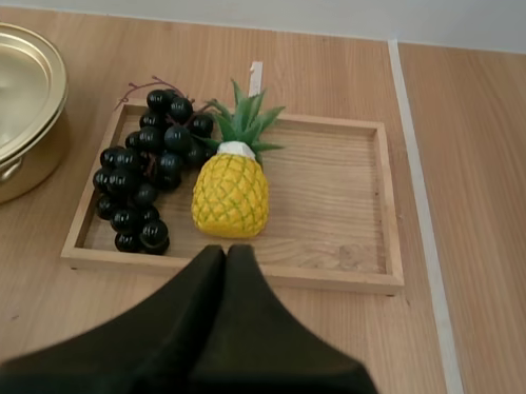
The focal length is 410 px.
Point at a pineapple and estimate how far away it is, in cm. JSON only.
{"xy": [231, 209], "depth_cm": 29.5}
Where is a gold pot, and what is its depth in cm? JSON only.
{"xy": [1, 82], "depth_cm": 32.9}
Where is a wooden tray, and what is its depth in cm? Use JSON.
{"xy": [329, 237], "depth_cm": 34.5}
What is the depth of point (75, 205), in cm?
35.3
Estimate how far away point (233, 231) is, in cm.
30.3
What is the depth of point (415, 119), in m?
0.44
